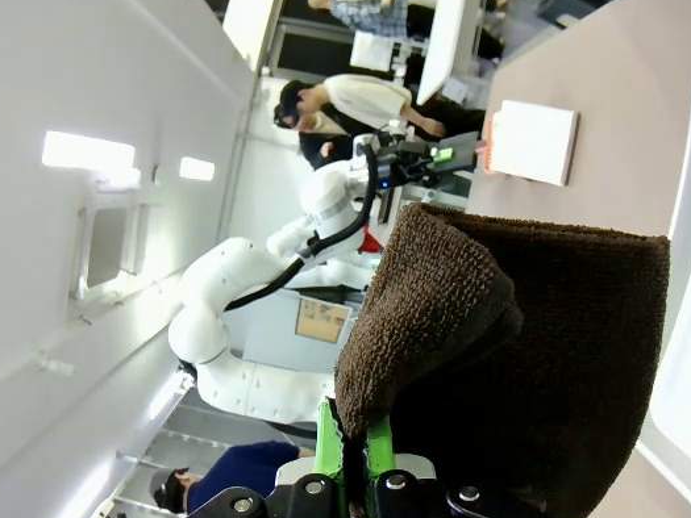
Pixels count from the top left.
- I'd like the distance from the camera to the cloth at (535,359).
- 0.4ft
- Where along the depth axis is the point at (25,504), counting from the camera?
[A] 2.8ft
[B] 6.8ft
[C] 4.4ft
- B
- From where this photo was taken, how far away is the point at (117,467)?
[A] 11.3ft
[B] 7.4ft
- A
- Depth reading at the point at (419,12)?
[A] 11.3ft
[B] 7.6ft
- A
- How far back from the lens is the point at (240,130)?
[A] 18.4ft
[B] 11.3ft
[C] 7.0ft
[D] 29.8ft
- A
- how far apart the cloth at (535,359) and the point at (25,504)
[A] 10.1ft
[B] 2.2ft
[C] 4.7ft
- A
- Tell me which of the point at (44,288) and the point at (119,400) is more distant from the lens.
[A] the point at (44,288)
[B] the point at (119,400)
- B
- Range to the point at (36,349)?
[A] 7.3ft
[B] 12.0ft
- A
